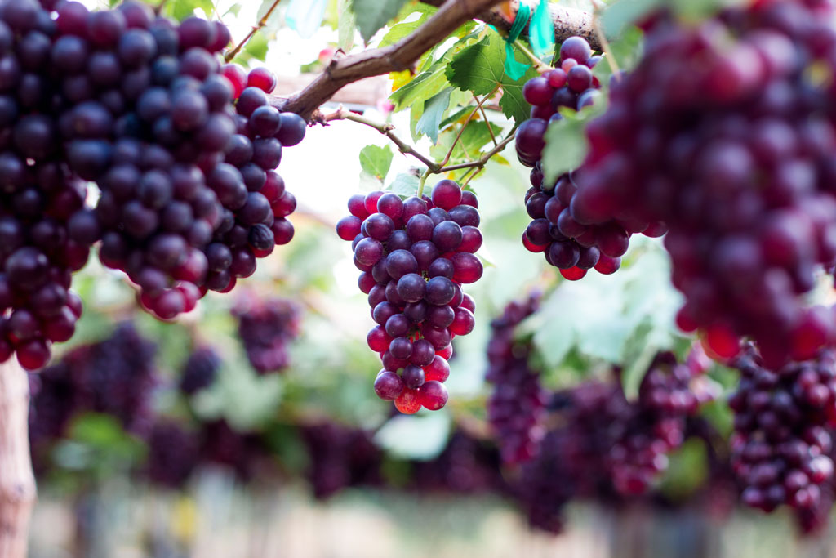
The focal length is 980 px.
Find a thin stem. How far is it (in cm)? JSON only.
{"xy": [383, 131], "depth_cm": 78.6}
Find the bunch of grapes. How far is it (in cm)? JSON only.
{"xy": [559, 194], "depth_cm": 66.4}
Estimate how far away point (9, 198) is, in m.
0.608
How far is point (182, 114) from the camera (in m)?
0.570
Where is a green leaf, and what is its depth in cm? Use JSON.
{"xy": [490, 75], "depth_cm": 78.7}
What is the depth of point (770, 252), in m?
0.474
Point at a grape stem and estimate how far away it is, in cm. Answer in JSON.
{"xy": [413, 152], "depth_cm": 77.9}
